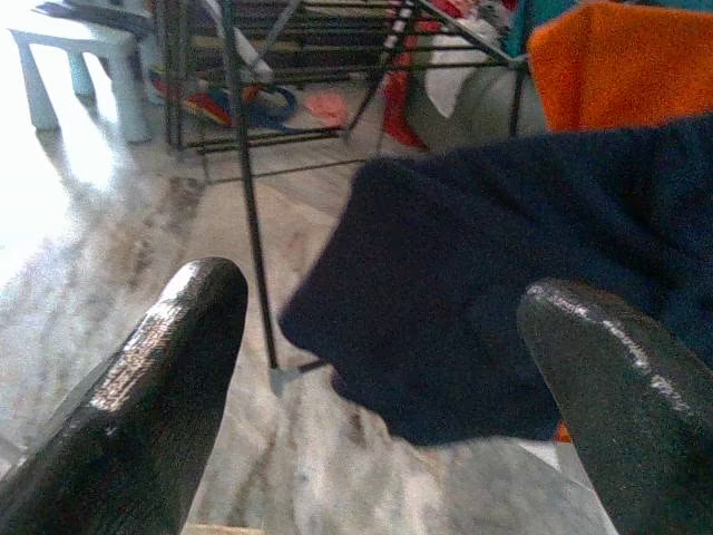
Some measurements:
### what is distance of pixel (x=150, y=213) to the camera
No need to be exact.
The z-distance from the camera to pixel (x=150, y=213) is 112 cm.

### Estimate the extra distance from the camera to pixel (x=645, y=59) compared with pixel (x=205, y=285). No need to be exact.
Compared with pixel (x=205, y=285), pixel (x=645, y=59) is farther from the lens by 27 cm.

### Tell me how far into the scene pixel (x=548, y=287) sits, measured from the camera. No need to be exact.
Measured from the camera, pixel (x=548, y=287) is 9 cm away.

